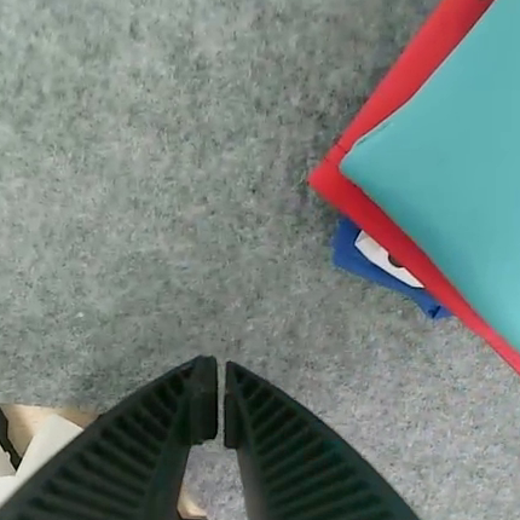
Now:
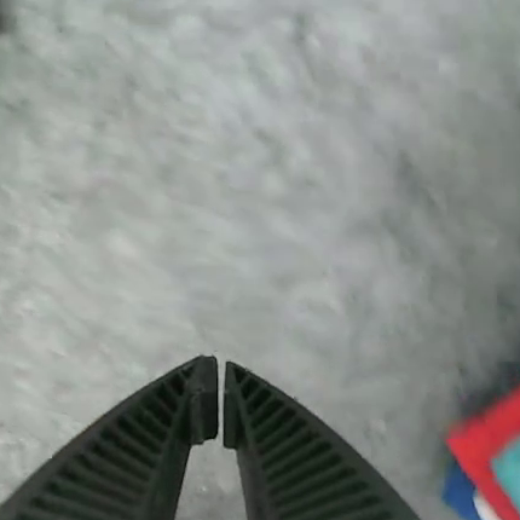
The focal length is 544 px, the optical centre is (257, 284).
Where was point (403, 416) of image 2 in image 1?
[273, 189]
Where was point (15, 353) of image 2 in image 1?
out of view
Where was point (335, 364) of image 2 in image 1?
[183, 144]
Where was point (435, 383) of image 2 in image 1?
[297, 144]
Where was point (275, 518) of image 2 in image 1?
on the gripper
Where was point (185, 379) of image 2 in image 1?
on the gripper
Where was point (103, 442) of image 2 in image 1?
on the gripper
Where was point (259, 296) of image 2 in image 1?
[76, 79]
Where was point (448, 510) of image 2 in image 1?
[349, 287]
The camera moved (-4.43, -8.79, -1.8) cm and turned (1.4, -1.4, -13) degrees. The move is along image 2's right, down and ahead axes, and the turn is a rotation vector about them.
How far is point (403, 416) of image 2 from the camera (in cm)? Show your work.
Match in image 1: (273, 189)
Lens distortion: small
Without the rotation = (273, 189) rotated by (-1.4, 1.4, 13) degrees = (306, 210)
Shift in y = 210 - 416 = -206 px
Pixels from centre = 210 - 284 = -74 px
Depth = (focal length * move down - pixels from centre * move ahead) / shift = (544 * (-8.79) - (-74) * (-1.8)) / (-206) = (-4781.76 - 133.2) / (-206) = -4914.96 / (-206) = 23.9 cm
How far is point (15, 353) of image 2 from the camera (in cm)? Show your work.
Match in image 1: out of view, so can't triangulate
Depth ~ 22.5 cm
